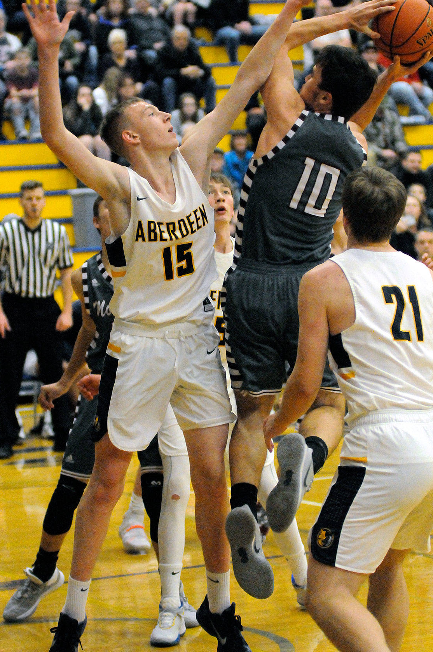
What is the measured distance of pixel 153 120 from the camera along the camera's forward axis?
3.80 m

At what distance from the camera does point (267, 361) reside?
388 cm

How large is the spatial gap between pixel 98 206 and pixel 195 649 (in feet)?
6.73

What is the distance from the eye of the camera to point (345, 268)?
123 inches

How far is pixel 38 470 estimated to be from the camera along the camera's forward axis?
26.8ft

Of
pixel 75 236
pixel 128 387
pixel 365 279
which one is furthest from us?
pixel 75 236

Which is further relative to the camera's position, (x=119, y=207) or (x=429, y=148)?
(x=429, y=148)

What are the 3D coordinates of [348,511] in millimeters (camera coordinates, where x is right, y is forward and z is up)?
(398, 2994, -561)

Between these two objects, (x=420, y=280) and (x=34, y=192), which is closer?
(x=420, y=280)

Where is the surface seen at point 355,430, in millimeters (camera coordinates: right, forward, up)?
(432, 3078, -324)

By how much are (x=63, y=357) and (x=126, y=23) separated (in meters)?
6.04

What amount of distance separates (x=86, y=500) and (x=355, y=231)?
146 centimetres

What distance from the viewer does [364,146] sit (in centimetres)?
411

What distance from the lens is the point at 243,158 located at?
12228 mm

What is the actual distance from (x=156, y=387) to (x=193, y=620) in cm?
129

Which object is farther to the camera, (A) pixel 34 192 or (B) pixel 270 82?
(A) pixel 34 192

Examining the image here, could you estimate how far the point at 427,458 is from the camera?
9.77 ft

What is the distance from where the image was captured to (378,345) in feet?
9.99

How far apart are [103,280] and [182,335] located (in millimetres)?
968

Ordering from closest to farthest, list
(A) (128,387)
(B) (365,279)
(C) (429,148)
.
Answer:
(B) (365,279), (A) (128,387), (C) (429,148)

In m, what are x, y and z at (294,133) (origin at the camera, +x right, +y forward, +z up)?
(0.30, 3.87, 0.75)

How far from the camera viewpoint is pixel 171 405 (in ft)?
12.4

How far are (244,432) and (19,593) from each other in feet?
4.78
